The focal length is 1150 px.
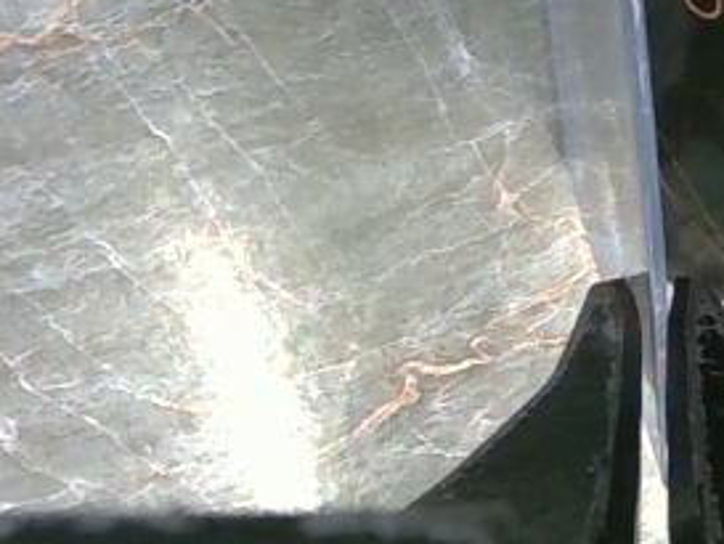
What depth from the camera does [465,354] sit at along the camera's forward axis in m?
0.220

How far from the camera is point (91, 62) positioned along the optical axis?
17.1 cm

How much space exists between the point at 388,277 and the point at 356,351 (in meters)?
0.019

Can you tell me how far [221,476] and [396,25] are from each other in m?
0.104

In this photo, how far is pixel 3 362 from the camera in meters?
0.210

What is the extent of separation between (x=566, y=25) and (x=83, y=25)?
65 millimetres

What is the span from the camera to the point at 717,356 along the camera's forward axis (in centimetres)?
11.1

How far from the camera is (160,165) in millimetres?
184

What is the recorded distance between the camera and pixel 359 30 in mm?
170

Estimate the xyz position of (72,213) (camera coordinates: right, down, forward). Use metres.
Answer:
(-0.041, -0.009, 0.189)

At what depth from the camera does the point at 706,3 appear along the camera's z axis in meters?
0.127

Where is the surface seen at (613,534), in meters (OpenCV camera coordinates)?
(0.016, 0.017, 0.073)

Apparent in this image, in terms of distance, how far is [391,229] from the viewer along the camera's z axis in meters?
0.197

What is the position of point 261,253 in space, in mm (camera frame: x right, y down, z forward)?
(-15, -3, 198)

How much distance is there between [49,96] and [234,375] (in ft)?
0.209

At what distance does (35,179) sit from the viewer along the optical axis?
0.605ft
